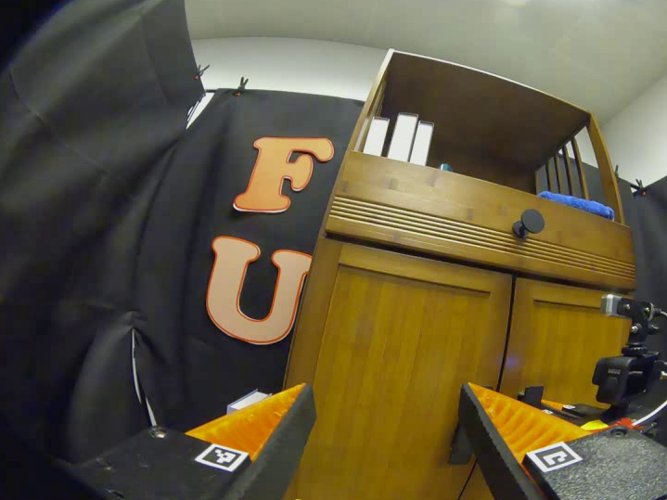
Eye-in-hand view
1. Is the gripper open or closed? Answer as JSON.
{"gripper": "open"}
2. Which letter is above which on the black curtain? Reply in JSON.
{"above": "F", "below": "U"}
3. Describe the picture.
An open gripper with orange-lined fingers faces a wooden cabinet with a dark knob, beside a black curtain bearing orange letters.
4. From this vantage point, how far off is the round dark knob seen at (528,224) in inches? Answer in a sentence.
The distance between the camera and the round dark knob seen at (528,224) comes out to 13 inches.
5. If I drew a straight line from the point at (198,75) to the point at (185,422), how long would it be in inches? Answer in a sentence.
Between the point at (198,75) and the point at (185,422), the distance is 55 inches.
